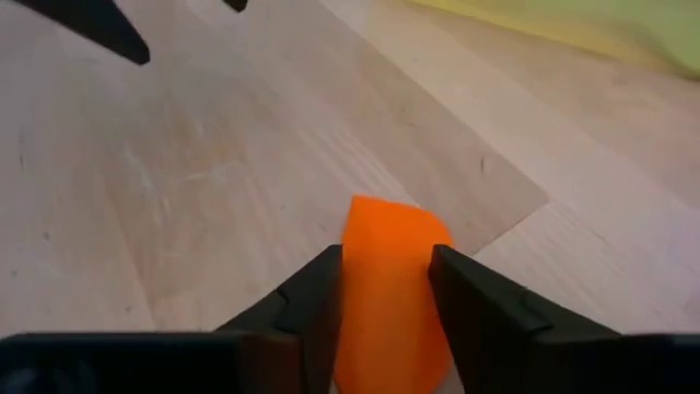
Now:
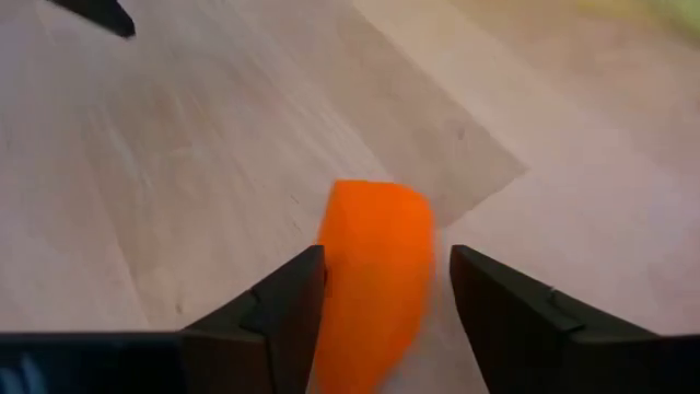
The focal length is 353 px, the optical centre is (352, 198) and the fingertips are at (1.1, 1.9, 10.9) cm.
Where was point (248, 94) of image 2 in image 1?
[266, 118]
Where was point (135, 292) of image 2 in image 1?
[151, 319]
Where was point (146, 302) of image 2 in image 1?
[163, 327]
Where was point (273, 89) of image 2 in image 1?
[291, 114]
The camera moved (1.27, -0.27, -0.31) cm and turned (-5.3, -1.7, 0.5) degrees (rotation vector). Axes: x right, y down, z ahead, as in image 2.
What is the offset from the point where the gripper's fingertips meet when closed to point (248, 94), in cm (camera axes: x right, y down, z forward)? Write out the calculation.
Match in image 1: (266, 118)
Lens distortion: small
With the camera's turn undone = (266, 118) rotated by (5.3, 1.7, -0.5) degrees = (274, 84)
Shift in x = 274 - 248 = 26 px
Pixels from centre = 274 - 352 = -78 px
Depth = (focal length * move right - pixels from centre * move ahead) / shift = (353 * 1.27 - (-78) * (-0.31)) / 26 = (448.31 - 24.18) / 26 = 424.13 / 26 = 16.3 cm
Right of the camera = (x - centre x) * depth / focal length = (248 - 352) * 16.3 / 353 = -4.8 cm
Down from the camera = (y - centre y) * depth / focal length = (94 - 198) * 16.3 / 353 = -4.8 cm
Offset = (right, down, depth) - fingertips = (-4.8, -4.8, 16.3) - (1.1, 1.9, 10.9) = (-5.9, -6.7, 5.4) cm
Between the fingers? no
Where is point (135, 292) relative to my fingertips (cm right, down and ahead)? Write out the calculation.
Match in image 1: (151, 319)
Lens distortion: small
With the camera's turn undone = (151, 319) rotated by (5.3, 1.7, -0.5) degrees = (171, 284)
Shift in x = 171 - 135 = 36 px
Pixels from centre = 171 - 352 = -181 px
Depth = (focal length * move right - pixels from centre * move ahead) / shift = (353 * 1.27 - (-181) * (-0.31)) / 36 = (448.31 - 56.11) / 36 = 392.2 / 36 = 10.9 cm
Right of the camera = (x - centre x) * depth / focal length = (135 - 352) * 10.9 / 353 = -6.7 cm
Down from the camera = (y - centre y) * depth / focal length = (292 - 198) * 10.9 / 353 = 2.9 cm
Offset = (right, down, depth) - fingertips = (-6.7, 2.9, 10.9) - (1.1, 1.9, 10.9) = (-7.8, 1.0, 0.0) cm
Between the fingers? no
